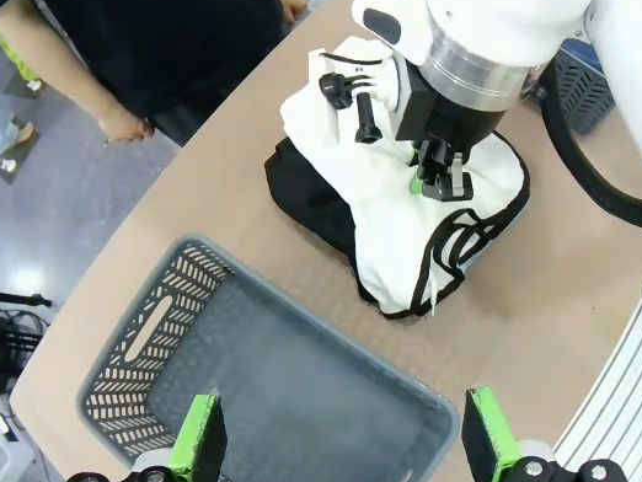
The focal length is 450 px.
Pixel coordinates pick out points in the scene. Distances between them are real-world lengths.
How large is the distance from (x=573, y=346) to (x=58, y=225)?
183.6 cm

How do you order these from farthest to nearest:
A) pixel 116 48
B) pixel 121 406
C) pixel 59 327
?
pixel 116 48
pixel 59 327
pixel 121 406

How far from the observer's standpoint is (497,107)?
10.38 inches

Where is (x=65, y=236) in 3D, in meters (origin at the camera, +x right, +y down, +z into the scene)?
(-1.041, -0.027, 1.610)

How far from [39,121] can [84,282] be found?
1.783 metres

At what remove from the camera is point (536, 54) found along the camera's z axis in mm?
213

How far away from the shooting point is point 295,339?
48.7 cm

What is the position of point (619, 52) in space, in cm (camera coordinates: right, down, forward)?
(14.6, -9.5, 17.1)

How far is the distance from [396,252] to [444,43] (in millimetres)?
220

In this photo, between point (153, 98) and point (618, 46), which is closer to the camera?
point (618, 46)

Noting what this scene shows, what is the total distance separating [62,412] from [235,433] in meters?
0.261

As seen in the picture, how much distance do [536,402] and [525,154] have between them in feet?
0.985

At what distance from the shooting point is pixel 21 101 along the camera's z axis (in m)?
1.906

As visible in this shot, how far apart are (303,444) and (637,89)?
0.446m

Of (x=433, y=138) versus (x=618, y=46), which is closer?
(x=618, y=46)

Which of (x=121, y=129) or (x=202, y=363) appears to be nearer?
(x=202, y=363)

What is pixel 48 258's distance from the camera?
1.598 meters

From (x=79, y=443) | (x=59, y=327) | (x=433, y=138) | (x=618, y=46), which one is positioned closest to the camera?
(x=618, y=46)

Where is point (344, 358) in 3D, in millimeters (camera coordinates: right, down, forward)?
(26, 128, 473)

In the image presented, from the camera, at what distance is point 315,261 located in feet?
1.677

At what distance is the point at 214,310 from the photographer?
50.7cm

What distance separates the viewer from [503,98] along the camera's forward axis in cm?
25.5

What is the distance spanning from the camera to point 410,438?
1.435ft
